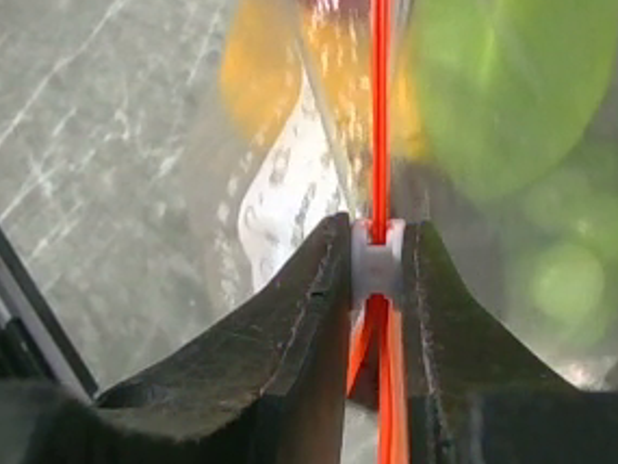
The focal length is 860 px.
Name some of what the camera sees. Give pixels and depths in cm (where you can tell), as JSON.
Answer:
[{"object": "food", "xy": [510, 22]}, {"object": "white slider", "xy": [380, 265], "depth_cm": 14.4}]

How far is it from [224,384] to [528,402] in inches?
2.00

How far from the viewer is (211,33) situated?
0.482 metres

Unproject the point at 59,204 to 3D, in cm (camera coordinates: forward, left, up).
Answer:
(56.3, 15.7, 1.9)

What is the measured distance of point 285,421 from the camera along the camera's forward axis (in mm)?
77

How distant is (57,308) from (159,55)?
16.7 centimetres

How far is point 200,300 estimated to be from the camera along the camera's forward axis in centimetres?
45.5

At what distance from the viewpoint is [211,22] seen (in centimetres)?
48.3

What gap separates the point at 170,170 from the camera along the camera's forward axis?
0.489 metres

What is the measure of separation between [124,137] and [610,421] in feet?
1.678

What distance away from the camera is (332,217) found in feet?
0.484

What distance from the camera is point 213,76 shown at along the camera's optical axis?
47.5cm

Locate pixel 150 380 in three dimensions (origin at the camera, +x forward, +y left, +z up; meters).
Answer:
(0.084, 0.015, -0.014)

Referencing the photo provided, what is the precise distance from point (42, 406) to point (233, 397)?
0.041 meters

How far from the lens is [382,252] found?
0.145 metres
